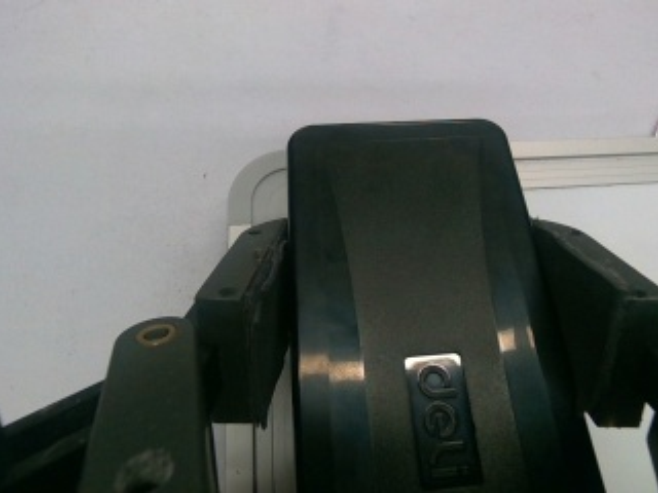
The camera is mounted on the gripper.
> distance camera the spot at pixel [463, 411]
6.6 centimetres
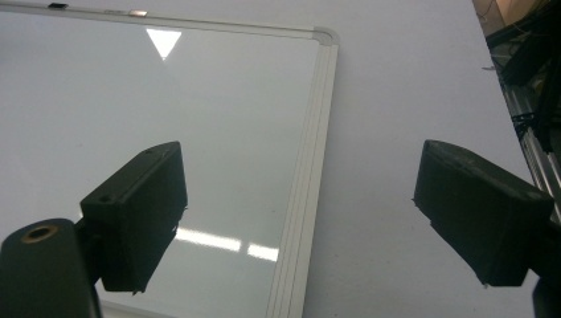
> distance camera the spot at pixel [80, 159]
19.3 centimetres
